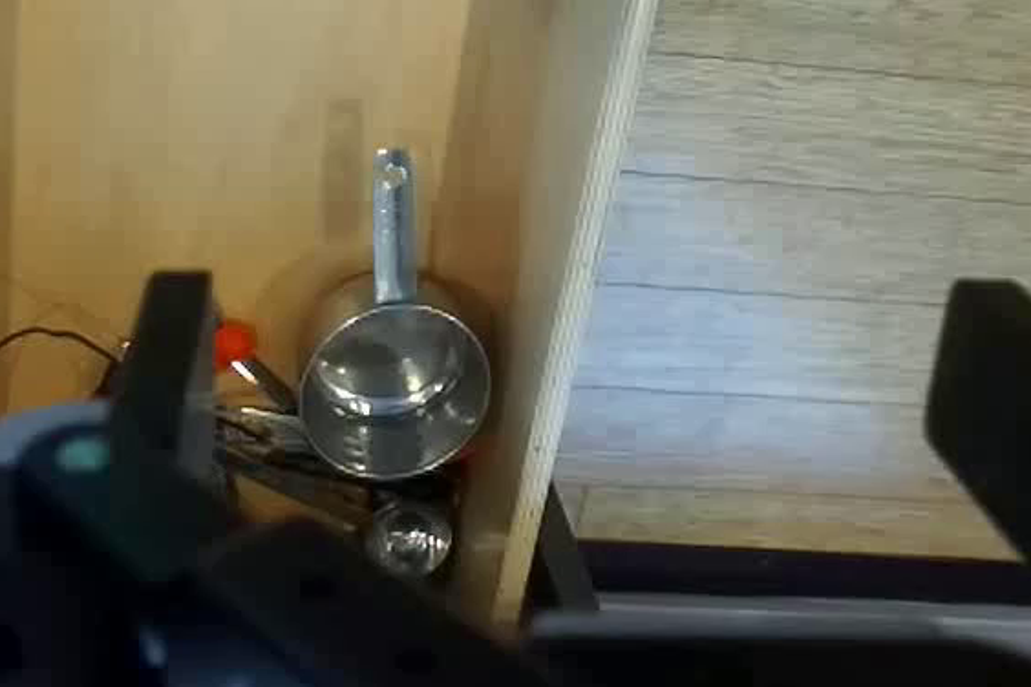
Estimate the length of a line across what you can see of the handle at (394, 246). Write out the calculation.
Real span: about 6.5 cm
Opposite edges: (394, 148), (394, 302)
Span in the image = 302 - 148 = 154 px
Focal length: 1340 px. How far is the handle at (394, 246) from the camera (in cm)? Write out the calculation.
Depth = focal length * real span / span in the image = 1340 * 6.5 / 154 = 56.6 cm
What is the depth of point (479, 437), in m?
0.626
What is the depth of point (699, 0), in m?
1.331
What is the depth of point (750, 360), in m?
1.521
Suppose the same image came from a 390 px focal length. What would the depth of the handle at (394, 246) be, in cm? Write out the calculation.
Depth = focal length * real span / span in the image = 390 * 6.5 / 154 = 16.5 cm
